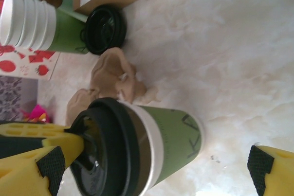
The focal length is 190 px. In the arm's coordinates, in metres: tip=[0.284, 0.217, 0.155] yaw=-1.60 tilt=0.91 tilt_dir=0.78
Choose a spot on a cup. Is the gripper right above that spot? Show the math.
Cup: at (170, 139)
Spot straight below the gripper: (250, 130)
Gap right in the picture ≈ -0.039 m
Gap up in the picture ≈ -0.004 m
Picture right, in the arm's axes = (cos(yaw), sin(yaw)) = (cos(-1.60), sin(-1.60)) = (-0.029, -1.000)
Picture up, in the arm's axes = (-sin(yaw), cos(yaw)) = (1.000, -0.029)
Move = gap right × picture right + gap up × picture up = -0.039 × (-0.029, -1.000) + (-0.004) × (1.000, -0.029) = (-0.003, 0.039) m
Target = tip + move = (0.284, 0.217) + (-0.003, 0.039) = (0.281, 0.256) m
Distance to move = √((-0.003)² + 0.039²) = 0.039 m
Lined up (within 0.02 m)? 0.039 ≥ 0.02, so no
